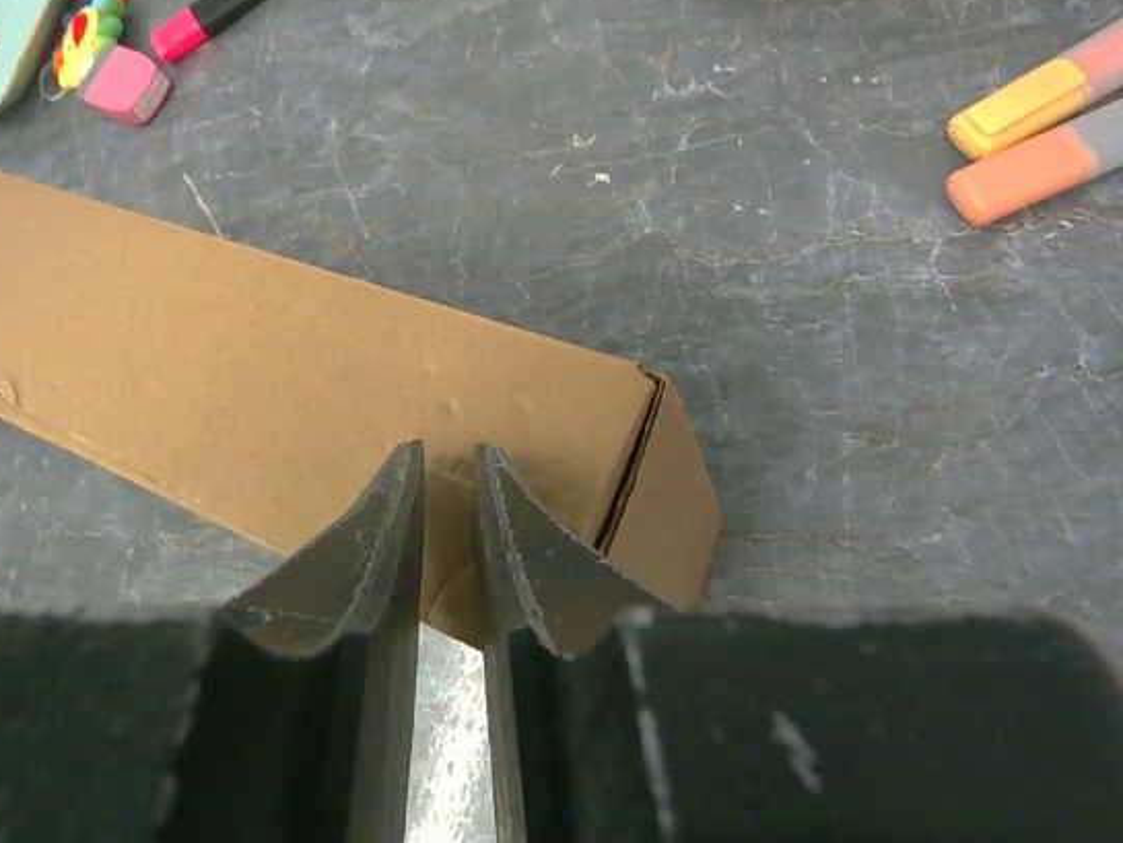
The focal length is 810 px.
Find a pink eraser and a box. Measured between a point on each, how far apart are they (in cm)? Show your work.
Pink eraser: pixel (126, 85), depth ≈ 49.5 cm
Box: pixel (242, 380), depth ≈ 18.4 cm
Difference across the image ≈ 23.2 cm
Depth difference = 49.5 − 18.4 = 31.1 cm
Straight-line distance = √(difference across the image² + depth difference²) = √(23.2² + 31.1²) = 38.8 cm
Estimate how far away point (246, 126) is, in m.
0.473
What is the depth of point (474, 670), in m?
0.323
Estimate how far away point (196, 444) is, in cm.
17.9
